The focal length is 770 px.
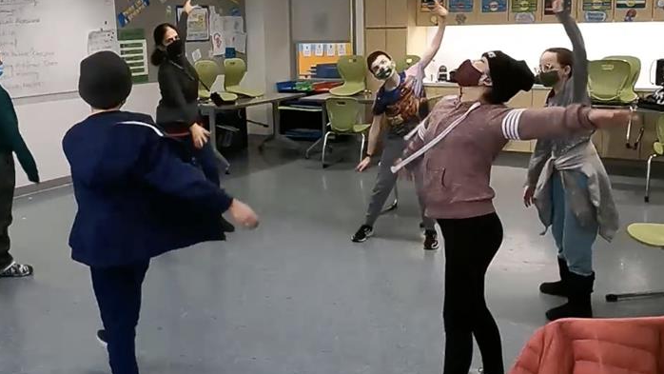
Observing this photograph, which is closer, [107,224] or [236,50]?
[107,224]

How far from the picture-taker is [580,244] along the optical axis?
11.9 ft

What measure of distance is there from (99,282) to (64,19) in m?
5.25

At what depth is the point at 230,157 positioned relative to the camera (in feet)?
28.6

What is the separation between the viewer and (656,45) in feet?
26.6

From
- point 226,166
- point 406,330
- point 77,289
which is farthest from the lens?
point 226,166

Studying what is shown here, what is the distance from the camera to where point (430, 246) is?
5092 millimetres

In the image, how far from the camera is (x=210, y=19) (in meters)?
9.12

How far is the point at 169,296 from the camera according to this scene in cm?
430

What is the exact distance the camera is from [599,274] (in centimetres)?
455

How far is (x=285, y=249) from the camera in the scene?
5172 mm

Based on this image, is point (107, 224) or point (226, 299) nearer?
point (107, 224)

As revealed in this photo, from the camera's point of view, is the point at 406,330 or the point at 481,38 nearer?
the point at 406,330

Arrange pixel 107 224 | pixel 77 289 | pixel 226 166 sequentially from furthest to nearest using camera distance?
pixel 226 166
pixel 77 289
pixel 107 224

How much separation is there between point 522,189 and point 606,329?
196 inches

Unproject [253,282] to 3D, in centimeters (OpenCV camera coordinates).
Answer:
(-46, 56, 452)

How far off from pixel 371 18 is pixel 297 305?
222 inches

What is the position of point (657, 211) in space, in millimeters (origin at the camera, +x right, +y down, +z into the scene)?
(2497, 190, 5993)

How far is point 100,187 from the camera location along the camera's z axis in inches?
96.8

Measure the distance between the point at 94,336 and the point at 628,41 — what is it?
659cm

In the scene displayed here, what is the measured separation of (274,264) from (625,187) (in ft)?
11.8

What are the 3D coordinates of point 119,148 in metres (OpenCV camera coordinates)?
(-0.67, -0.12, 2.40)

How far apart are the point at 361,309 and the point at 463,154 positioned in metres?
1.65
